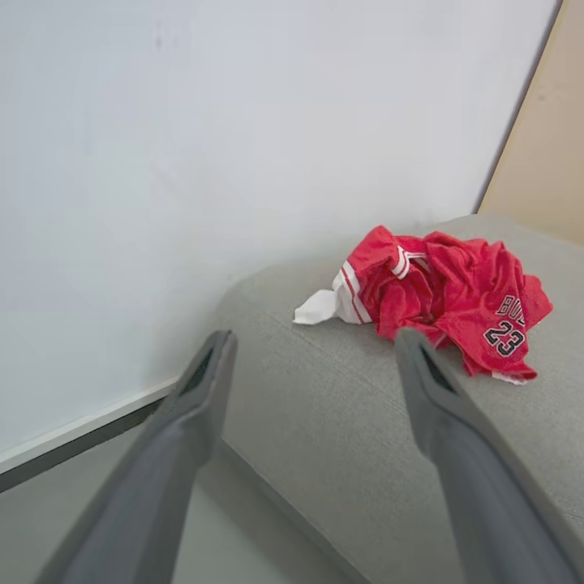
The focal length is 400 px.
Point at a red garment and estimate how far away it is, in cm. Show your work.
Pixel: (440, 285)
Endpoints: (339, 272), (538, 321)
Size in pixels = sqrt((538 - 339)^2 + (321 - 272)^2) = 205 px
Actual size ≈ 23.1 cm
Distance = focal length * actual size / size in pixels = 400 * 23.1 / 205 = 45.1 cm
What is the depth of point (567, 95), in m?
1.235
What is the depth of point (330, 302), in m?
0.483
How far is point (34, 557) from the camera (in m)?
0.491
